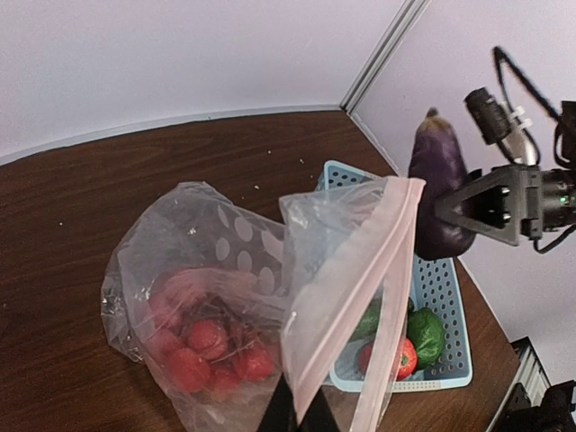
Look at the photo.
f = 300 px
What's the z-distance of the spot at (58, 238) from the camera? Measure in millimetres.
About 286 millimetres.

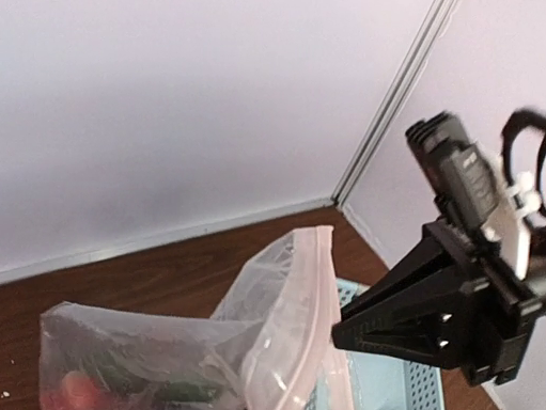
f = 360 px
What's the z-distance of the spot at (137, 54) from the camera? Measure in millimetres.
About 387 millimetres.

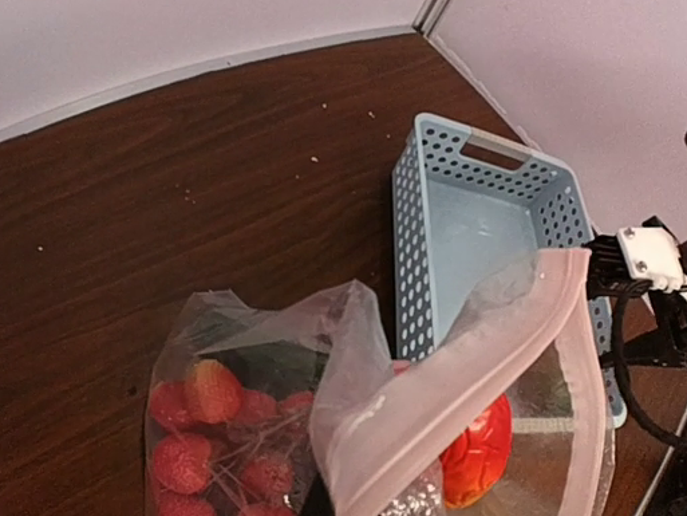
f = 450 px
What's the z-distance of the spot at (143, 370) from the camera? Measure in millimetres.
About 311 millimetres.

